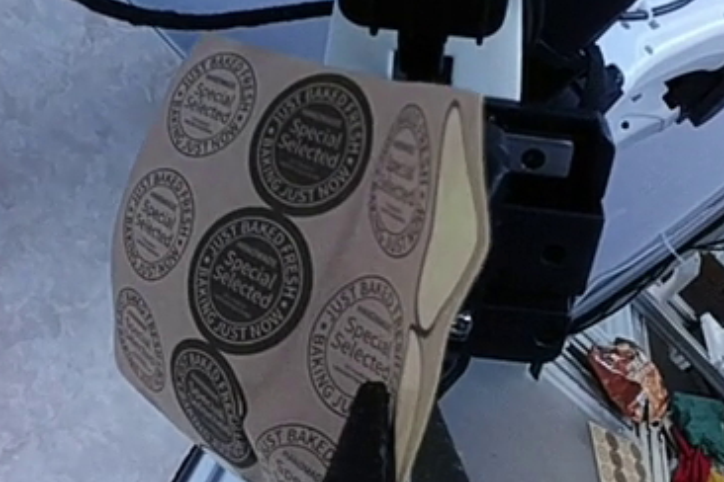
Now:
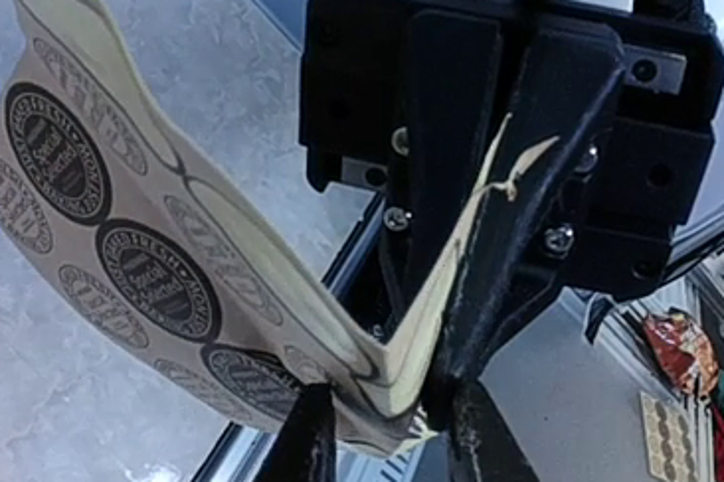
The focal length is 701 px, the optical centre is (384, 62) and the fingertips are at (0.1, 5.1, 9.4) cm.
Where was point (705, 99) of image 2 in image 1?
[594, 179]
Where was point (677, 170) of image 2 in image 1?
[570, 248]
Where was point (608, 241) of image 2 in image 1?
[508, 317]
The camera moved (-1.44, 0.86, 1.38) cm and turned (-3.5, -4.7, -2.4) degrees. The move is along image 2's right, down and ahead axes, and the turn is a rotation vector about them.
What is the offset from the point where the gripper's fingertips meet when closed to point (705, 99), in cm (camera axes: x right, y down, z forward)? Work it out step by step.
Same point in image 1: (594, 179)
Lens distortion: too large to triangulate
Depth by eye ≈ 15.3 cm
Right of the camera ≈ 7.6 cm
Down from the camera ≈ 0.9 cm
From the fingertips = (right, down, depth) − fingertips = (7.6, 0.9, 15.3) − (0.1, 5.1, 9.4) = (7.5, -4.2, 5.9) cm
Is that point where the fingertips would close? no
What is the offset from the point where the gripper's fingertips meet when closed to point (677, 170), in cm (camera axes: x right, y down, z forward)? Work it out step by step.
Same point in image 1: (570, 248)
Lens distortion: too large to triangulate
Depth by eye ≈ 15.2 cm
Right of the camera ≈ 6.8 cm
Down from the camera ≈ 2.5 cm
From the fingertips = (right, down, depth) − fingertips = (6.8, 2.5, 15.2) − (0.1, 5.1, 9.4) = (6.7, -2.6, 5.8) cm
Is that point where the fingertips would close? no
